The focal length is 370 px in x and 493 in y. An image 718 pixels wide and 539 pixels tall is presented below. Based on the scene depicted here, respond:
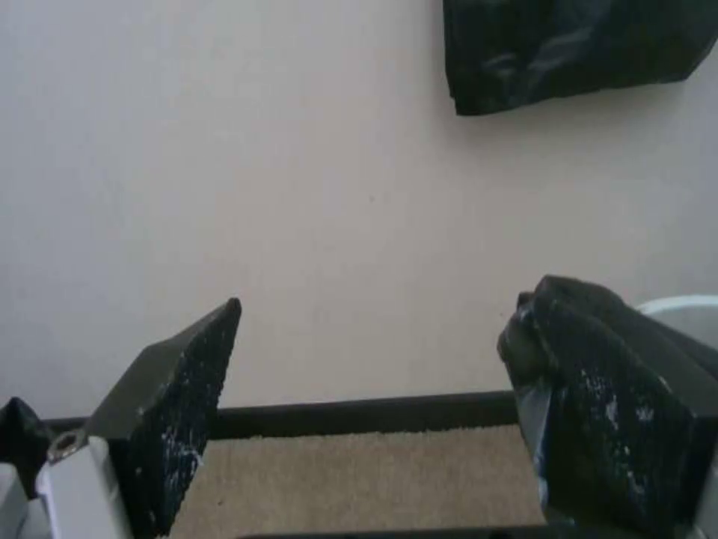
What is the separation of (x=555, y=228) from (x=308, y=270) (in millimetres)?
355

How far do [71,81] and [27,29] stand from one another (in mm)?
54

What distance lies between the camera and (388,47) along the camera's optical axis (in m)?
0.42

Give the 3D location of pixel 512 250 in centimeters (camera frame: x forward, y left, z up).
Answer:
(52.1, -22.3, 2.6)

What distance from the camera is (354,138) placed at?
18.21 inches

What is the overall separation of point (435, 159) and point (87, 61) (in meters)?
0.44

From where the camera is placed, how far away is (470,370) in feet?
1.99

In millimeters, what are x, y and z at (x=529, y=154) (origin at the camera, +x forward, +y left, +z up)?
(473, -225, 118)

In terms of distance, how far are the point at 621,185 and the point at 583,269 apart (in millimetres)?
99

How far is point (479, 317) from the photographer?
1.853 feet

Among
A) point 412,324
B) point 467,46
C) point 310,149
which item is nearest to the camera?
point 467,46

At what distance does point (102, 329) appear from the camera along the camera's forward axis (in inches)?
23.45

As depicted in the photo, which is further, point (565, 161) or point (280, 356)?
point (280, 356)

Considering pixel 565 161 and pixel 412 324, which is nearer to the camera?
pixel 565 161

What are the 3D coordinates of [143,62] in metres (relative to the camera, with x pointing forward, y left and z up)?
(0.433, 0.256, 0.191)

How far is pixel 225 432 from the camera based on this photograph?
2.238ft

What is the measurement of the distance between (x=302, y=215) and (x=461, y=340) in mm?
292

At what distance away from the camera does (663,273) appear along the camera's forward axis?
1.719 ft

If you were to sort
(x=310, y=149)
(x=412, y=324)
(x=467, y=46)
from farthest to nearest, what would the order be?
(x=412, y=324), (x=310, y=149), (x=467, y=46)

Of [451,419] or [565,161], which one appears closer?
[565,161]

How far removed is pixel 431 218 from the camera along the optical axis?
0.51 meters

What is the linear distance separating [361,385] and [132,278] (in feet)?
1.26

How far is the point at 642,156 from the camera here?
46.2 centimetres
